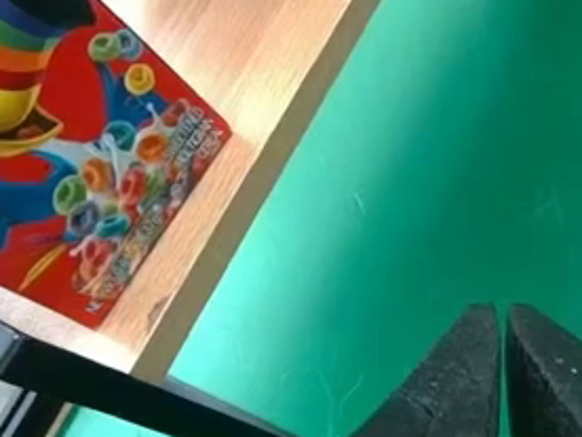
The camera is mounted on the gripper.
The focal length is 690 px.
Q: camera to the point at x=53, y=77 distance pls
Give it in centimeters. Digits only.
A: 18.2
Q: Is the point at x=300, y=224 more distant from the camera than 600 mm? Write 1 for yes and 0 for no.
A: 0
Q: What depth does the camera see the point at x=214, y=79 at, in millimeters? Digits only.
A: 243
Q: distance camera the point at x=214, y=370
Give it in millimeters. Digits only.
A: 378
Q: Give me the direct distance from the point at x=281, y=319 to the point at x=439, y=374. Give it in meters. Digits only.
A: 0.294
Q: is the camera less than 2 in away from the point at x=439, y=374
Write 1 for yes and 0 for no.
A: 0
